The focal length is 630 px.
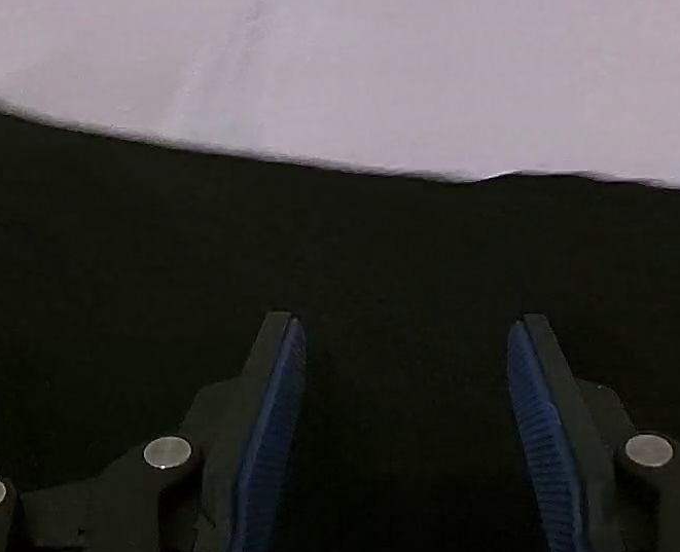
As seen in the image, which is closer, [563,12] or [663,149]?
[663,149]

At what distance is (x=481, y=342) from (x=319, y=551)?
0.061 m

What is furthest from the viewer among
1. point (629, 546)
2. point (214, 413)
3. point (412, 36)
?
point (412, 36)

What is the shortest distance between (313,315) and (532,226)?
2.20 inches

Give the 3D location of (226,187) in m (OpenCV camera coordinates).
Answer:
(-0.032, -0.024, 0.175)

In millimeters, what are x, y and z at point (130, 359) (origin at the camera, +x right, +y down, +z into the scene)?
(-57, 24, 165)

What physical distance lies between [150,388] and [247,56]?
110mm

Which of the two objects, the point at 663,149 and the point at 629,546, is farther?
the point at 663,149

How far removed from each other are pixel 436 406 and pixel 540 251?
4.2 centimetres

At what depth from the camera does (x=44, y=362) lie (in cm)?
17.4

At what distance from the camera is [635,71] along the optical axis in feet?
0.498

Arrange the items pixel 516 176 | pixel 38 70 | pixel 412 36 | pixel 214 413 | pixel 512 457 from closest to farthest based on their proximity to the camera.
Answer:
pixel 214 413 < pixel 512 457 < pixel 516 176 < pixel 412 36 < pixel 38 70

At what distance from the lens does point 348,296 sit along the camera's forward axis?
151mm

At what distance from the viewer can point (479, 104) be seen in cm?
16.4

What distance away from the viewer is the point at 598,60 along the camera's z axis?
157 millimetres

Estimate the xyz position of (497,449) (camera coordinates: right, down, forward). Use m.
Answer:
(0.032, 0.037, 0.126)

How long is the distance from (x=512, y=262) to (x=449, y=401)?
0.034 m

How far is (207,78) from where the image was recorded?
0.201 meters

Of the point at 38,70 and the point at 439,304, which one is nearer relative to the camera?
the point at 439,304

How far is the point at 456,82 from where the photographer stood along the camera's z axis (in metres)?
0.168

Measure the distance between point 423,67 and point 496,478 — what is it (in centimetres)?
11.4

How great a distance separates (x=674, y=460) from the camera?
74mm

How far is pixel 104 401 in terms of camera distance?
16.6 cm
